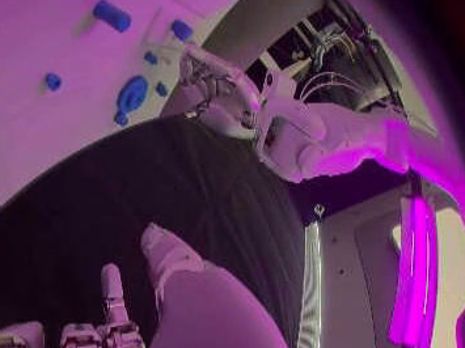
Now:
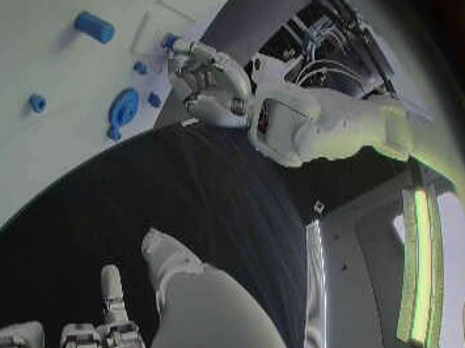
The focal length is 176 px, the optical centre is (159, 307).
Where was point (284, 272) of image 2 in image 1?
[282, 271]
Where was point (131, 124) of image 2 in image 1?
[138, 111]
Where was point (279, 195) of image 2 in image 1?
[280, 195]
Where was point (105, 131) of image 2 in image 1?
[113, 115]
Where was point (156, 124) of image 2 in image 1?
[162, 113]
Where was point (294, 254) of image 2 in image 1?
[292, 254]
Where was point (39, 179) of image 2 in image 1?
[48, 157]
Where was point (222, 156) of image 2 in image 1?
[225, 152]
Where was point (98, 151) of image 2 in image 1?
[106, 134]
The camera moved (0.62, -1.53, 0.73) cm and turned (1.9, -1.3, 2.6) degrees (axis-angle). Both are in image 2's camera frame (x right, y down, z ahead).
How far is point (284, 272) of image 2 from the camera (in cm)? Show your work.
Same point in image 1: (282, 271)
Lens distortion: too large to triangulate
Depth by eye ≈ 122.5 cm
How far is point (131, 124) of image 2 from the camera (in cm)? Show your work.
Same point in image 1: (138, 111)
Lens distortion: too large to triangulate
Depth by eye ≈ 27.9 cm
